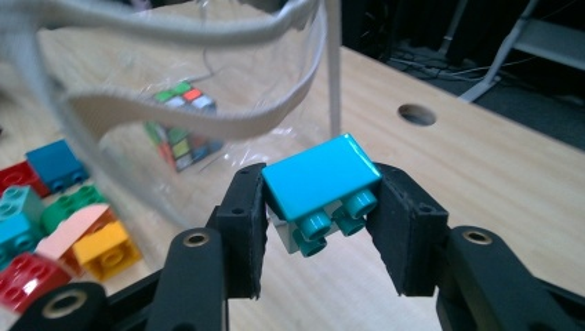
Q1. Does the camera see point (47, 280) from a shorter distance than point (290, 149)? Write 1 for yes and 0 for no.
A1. 1

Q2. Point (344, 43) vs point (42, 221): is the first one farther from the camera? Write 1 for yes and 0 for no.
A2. 1

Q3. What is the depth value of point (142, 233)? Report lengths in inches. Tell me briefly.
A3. The camera is 9.8 inches from point (142, 233).

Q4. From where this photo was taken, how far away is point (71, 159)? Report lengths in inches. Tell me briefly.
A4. Maybe 10.7 inches.

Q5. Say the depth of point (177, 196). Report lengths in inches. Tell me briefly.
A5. The camera is 11.0 inches from point (177, 196).

